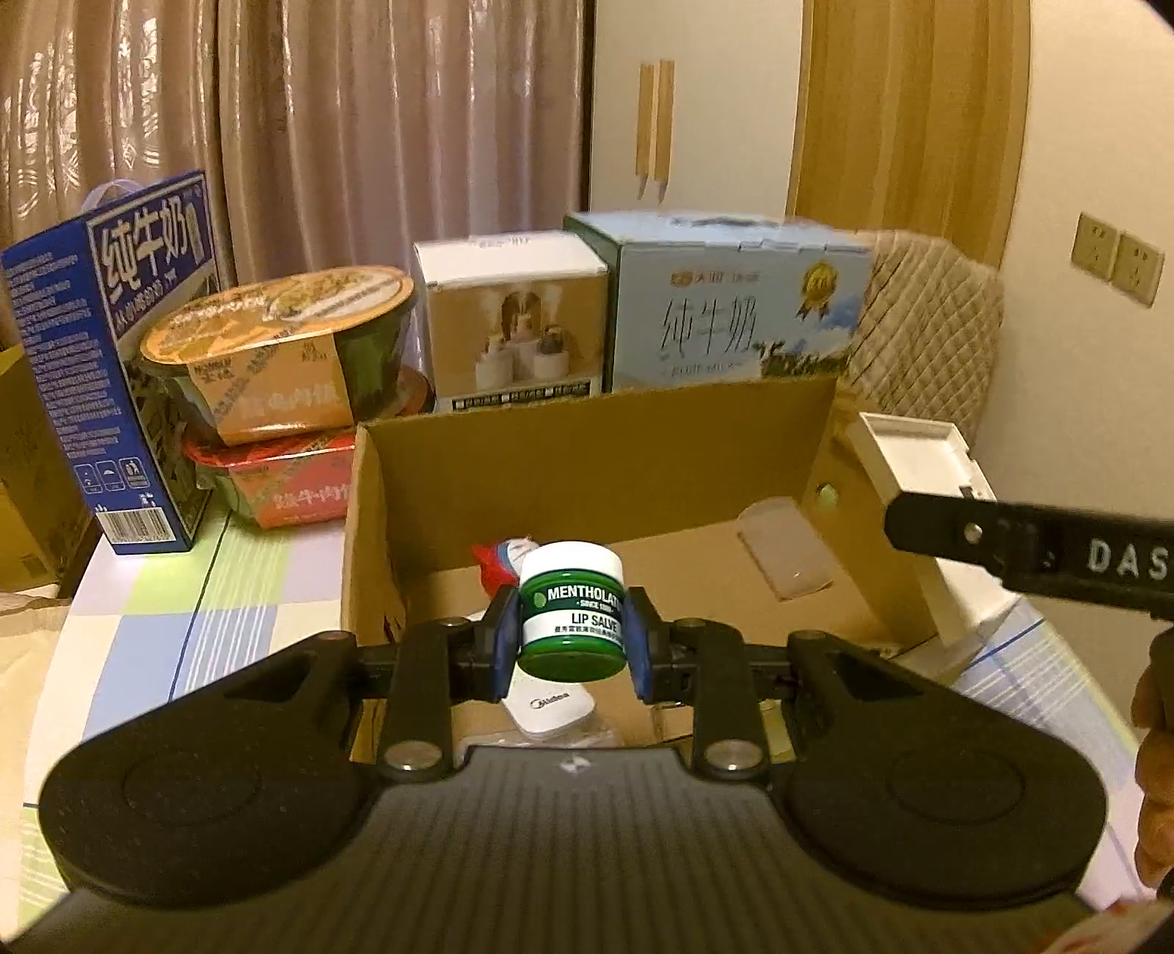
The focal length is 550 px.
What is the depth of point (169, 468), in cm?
34.4
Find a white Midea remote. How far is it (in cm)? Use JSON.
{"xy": [552, 710], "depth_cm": 25.3}
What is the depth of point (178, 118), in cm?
83.5
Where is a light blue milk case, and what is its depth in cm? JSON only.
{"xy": [734, 309], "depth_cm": 42.2}
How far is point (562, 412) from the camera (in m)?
0.32
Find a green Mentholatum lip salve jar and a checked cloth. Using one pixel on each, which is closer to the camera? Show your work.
Green Mentholatum lip salve jar: pixel (573, 613), depth ≈ 13.2 cm
Checked cloth: pixel (221, 573), depth ≈ 35.6 cm
Depths: 13.2 < 35.6
Closer: green Mentholatum lip salve jar
